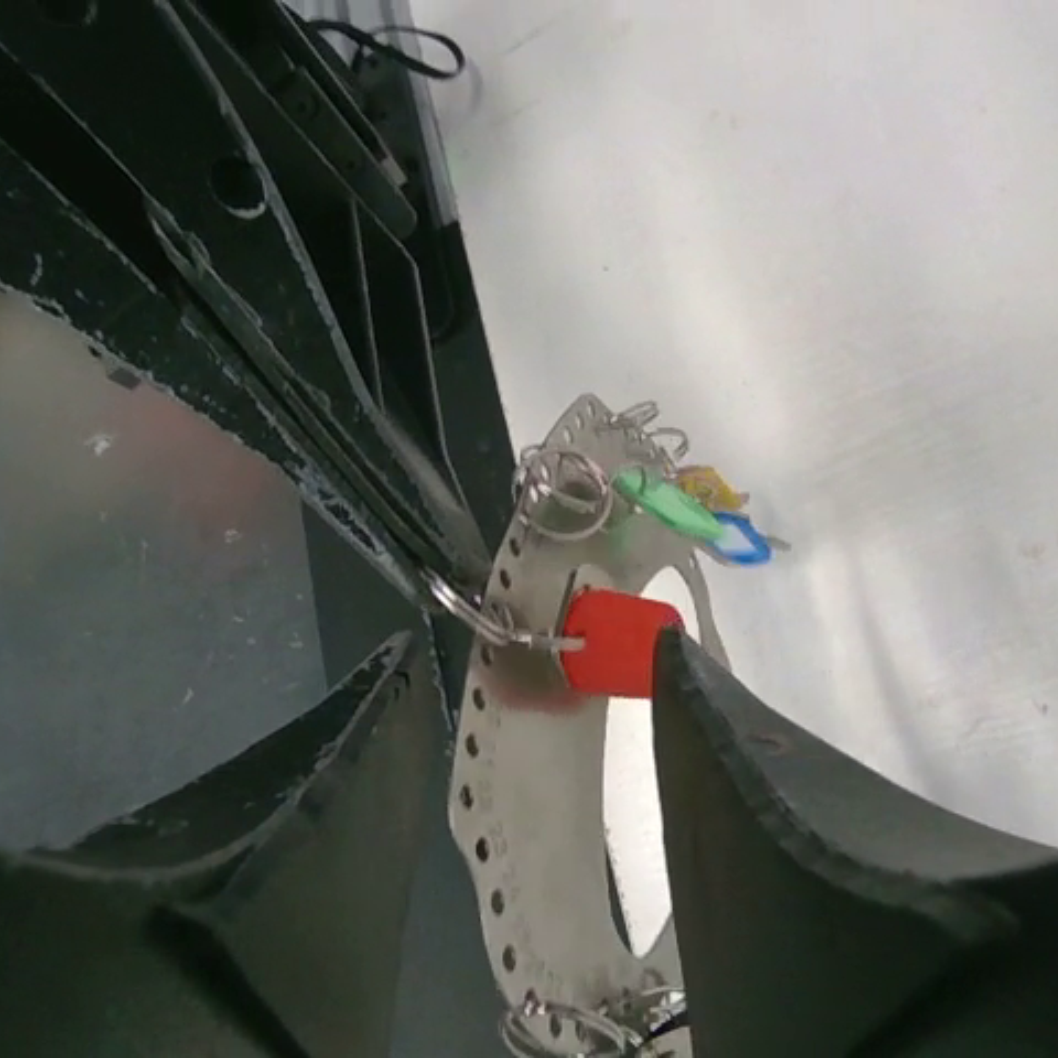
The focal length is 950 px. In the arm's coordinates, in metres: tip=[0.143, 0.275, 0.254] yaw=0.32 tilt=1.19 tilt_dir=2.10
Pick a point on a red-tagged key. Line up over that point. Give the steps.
Red-tagged key: at (613, 618)
Going straight down, the gripper lands at: (841, 731)
Error right in the picture ≈ -0.005 m
Error up in the picture ≈ 0.012 m
Picture right, in the arm's axes = (cos(yaw), sin(yaw)) = (cos(0.32), sin(0.32)) = (0.949, 0.315)
Picture up, in the arm's axes = (-sin(yaw), cos(yaw)) = (-0.315, 0.949)
Move = error right × picture right + error up × picture up = -0.005 × (0.949, 0.315) + 0.012 × (-0.315, 0.949) = (-0.009, 0.010) m
Target = tip + move = (0.143, 0.275) + (-0.009, 0.010) = (0.134, 0.285) m
Length of the move = √((-0.009)² + 0.010²) = 0.013 m
Already lined up (within 0.02 m)? 0.013 < 0.02, so yes
